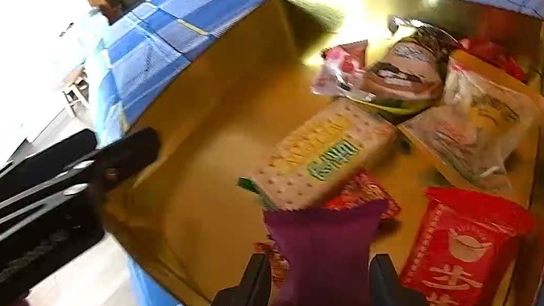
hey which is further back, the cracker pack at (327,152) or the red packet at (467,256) the cracker pack
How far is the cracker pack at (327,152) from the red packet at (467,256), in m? 0.103 m
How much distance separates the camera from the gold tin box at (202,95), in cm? 27.7 cm
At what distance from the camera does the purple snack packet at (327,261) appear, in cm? 13.9 cm
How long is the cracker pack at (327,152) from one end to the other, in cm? 9.2 cm
